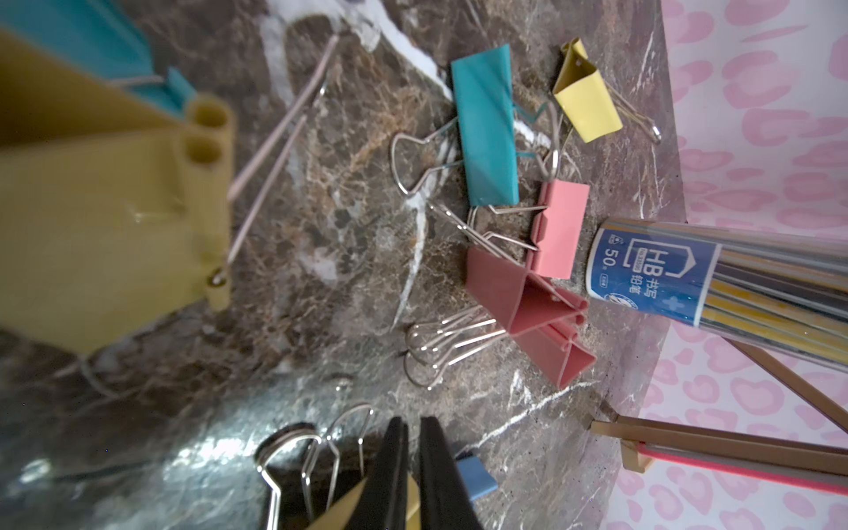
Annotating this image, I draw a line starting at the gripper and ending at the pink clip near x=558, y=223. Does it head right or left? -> right
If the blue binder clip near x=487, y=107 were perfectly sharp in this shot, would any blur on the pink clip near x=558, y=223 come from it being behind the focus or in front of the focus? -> behind the focus
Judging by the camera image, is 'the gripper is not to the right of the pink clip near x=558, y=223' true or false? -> true
